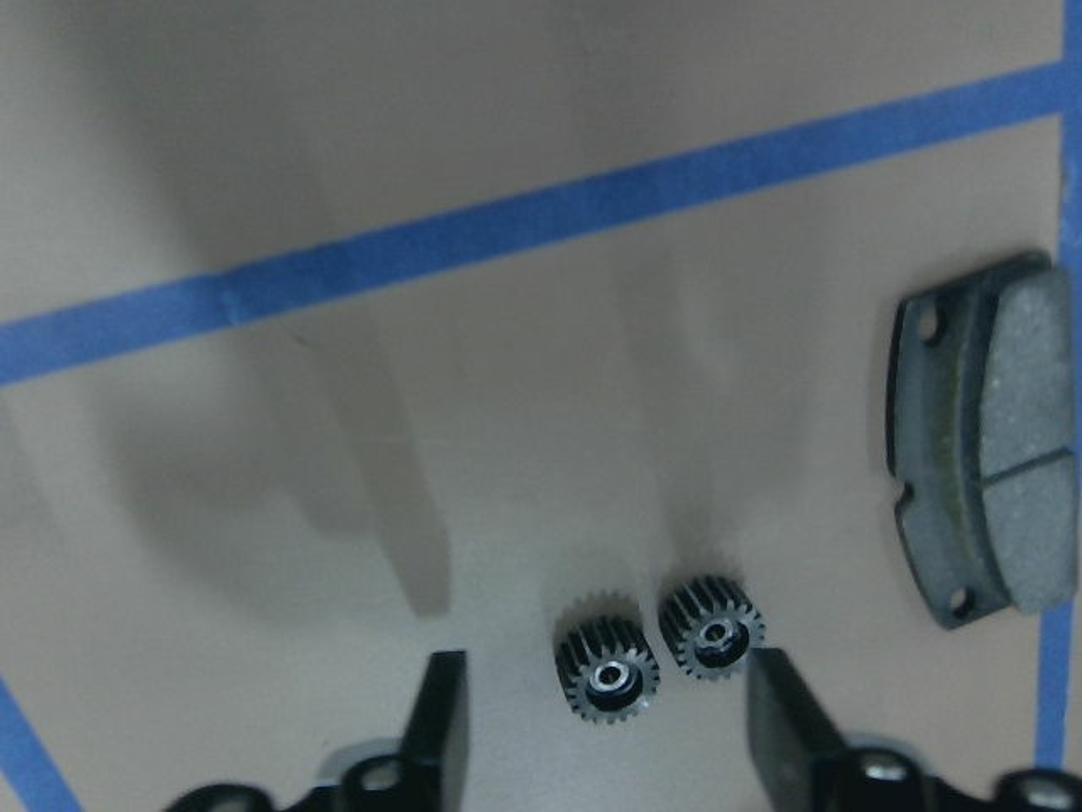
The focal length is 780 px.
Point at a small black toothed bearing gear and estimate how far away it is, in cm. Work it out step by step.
Location: (712, 625)
Endpoints: (680, 588), (741, 667)
Apparent span = √((741 - 680)² + (667 - 588)²) = 100 px
Actual span ≈ 2.2 cm
Depth = focal length × actual span / apparent span = 780 × 2.2 / 100 = 17.2 cm
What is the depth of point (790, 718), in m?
0.126
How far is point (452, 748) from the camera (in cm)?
12.8
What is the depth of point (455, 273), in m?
0.144
